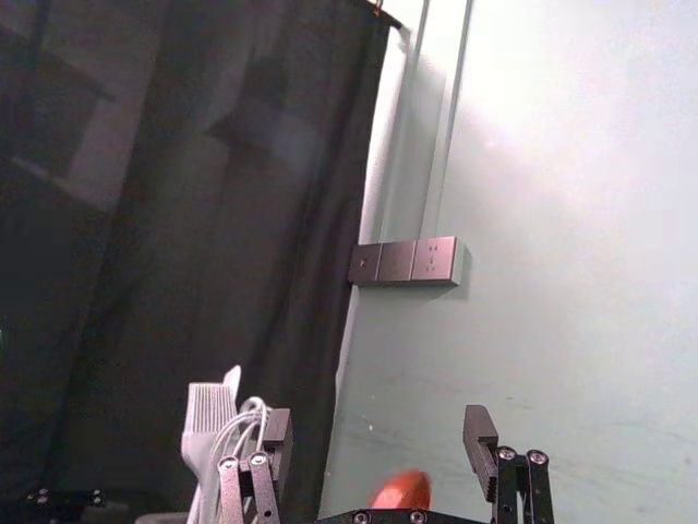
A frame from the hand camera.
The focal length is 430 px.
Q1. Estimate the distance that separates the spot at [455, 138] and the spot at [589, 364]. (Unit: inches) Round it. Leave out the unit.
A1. 21

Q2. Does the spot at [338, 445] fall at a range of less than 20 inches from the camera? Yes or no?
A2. no

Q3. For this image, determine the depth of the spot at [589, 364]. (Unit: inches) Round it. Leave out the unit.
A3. 25

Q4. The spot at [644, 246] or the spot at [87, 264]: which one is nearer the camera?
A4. spot at [644, 246]

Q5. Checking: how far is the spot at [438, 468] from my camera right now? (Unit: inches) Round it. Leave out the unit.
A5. 29

